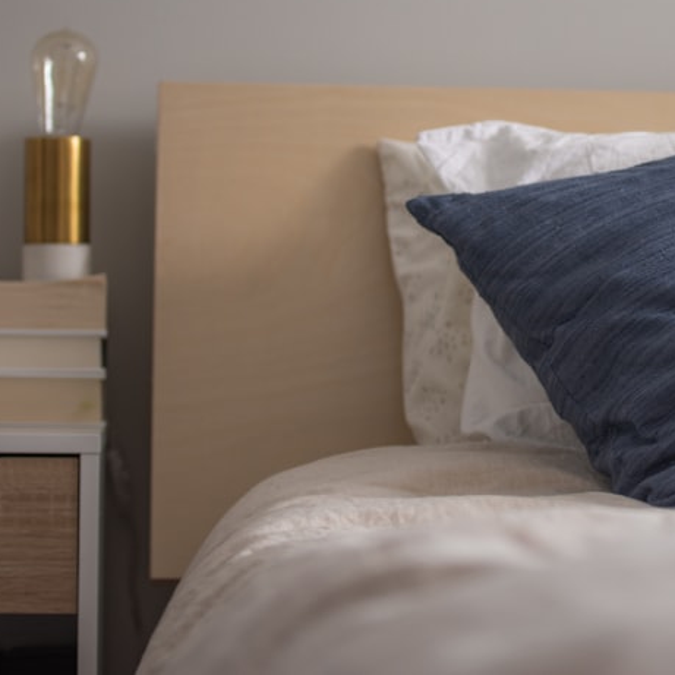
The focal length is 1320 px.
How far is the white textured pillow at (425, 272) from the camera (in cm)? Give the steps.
Endpoints: (415, 142), (446, 443)
Actual span ≈ 36.8 cm
Span in pixels = √((446 − 415)² + (443 − 142)²) = 303 px
Depth = focal length × actual span / span in pixels = 1320 × 36.8 / 303 = 160.3 cm
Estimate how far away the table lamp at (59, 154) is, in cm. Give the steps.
Endpoints: (63, 30), (53, 280)
Actual span ≈ 31.9 cm
Span in pixels = √((63 − 53)² + (280 − 30)²) = 250 px
Depth = focal length × actual span / span in pixels = 1320 × 31.9 / 250 = 168.4 cm
